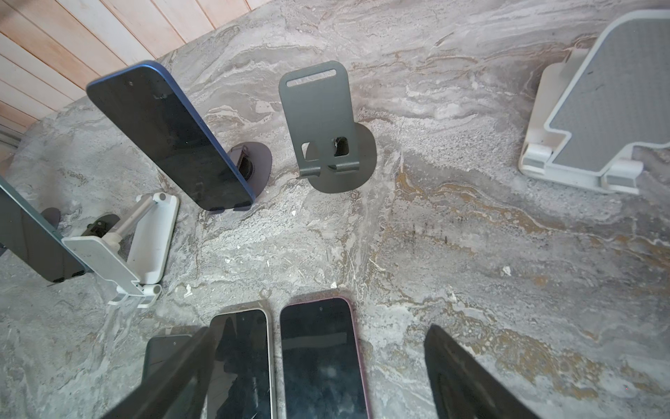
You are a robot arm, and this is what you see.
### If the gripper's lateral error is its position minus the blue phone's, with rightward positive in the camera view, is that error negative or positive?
positive

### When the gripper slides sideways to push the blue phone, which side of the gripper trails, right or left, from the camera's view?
right

